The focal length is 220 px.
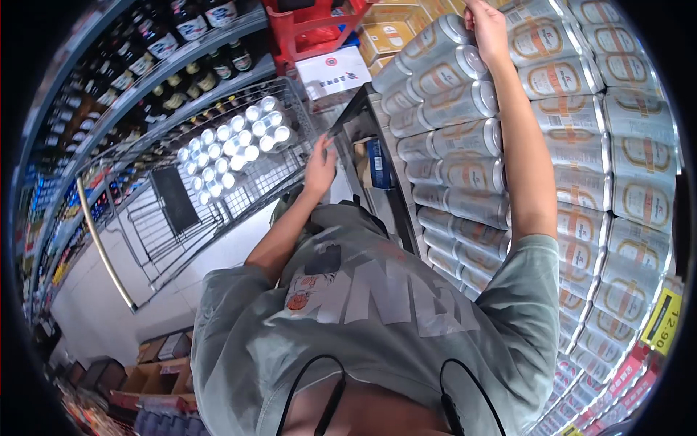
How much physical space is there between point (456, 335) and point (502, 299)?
9.7 centimetres

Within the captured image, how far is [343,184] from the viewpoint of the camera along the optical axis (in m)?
1.409

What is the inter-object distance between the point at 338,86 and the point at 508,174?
3.134 feet

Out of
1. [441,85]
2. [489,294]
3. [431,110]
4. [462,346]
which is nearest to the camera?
[462,346]

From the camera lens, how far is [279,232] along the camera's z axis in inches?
17.39

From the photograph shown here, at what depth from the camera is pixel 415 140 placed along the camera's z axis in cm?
48.4

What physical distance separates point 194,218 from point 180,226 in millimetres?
88

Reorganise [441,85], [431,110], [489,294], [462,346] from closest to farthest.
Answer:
[462,346], [489,294], [441,85], [431,110]

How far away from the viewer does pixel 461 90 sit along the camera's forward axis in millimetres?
276

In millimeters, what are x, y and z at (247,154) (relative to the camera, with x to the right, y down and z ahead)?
(-373, -257, 717)

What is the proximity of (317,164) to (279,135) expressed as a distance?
33.4 cm

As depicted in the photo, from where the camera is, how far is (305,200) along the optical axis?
487mm

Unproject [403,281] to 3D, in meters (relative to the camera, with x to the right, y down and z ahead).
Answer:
(0.065, 0.068, 0.261)

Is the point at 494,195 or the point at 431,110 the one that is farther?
the point at 431,110

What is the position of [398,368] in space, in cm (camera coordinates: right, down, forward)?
(4.4, 12.9, 16.8)

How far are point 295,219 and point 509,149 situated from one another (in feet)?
1.398

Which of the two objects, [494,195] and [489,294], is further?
[494,195]

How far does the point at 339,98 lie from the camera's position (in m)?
1.082

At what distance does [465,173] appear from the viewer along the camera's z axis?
361 mm

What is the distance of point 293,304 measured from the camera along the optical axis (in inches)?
9.43

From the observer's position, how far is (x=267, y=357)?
185 mm

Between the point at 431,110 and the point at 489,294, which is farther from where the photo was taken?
the point at 431,110

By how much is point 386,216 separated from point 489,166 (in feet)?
2.326
